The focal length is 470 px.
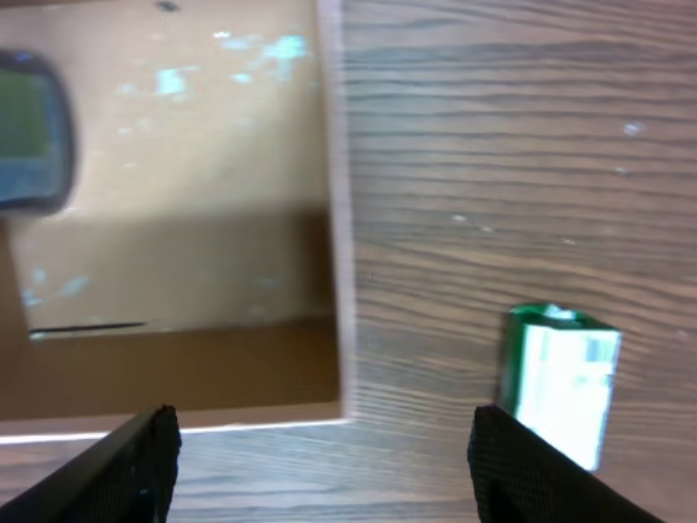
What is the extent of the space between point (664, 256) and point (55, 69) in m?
0.355

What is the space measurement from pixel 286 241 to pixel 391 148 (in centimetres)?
7.7

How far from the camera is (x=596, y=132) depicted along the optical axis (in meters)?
0.266

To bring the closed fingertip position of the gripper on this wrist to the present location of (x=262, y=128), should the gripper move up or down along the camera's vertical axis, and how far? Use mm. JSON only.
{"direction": "up", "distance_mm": 106}

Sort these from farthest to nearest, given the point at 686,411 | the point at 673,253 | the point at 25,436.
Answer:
1. the point at 686,411
2. the point at 673,253
3. the point at 25,436

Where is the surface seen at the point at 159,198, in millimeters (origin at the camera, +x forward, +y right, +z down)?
(255, -106, -35)

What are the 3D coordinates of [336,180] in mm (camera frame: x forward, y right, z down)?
(258, -7, -44)

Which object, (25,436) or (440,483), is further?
(440,483)

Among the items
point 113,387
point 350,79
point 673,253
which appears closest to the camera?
point 113,387

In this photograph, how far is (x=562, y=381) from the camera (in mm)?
265

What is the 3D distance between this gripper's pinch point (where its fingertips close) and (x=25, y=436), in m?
0.152

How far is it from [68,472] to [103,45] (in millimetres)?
241

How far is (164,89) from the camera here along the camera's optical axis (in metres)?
0.243

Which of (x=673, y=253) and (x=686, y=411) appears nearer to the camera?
(x=673, y=253)

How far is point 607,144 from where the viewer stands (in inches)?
10.55

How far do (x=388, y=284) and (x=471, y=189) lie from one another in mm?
71

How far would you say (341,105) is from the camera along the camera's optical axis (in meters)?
0.253

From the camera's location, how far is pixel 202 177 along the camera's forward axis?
25.5cm

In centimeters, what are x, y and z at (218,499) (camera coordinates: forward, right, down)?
(30.1, -8.5, 15.5)

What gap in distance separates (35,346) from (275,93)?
0.199 metres

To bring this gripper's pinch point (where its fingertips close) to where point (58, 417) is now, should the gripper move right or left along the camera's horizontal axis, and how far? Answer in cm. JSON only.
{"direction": "left", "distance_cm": 11.2}

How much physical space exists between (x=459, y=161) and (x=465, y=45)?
6.0 centimetres

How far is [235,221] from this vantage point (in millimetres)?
261

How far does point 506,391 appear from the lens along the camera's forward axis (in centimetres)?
28.5

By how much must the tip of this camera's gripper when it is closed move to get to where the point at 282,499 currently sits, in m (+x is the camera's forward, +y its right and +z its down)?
(0.210, -0.037, 0.120)

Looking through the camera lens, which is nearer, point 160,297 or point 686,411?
point 160,297

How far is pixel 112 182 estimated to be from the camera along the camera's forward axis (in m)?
0.252
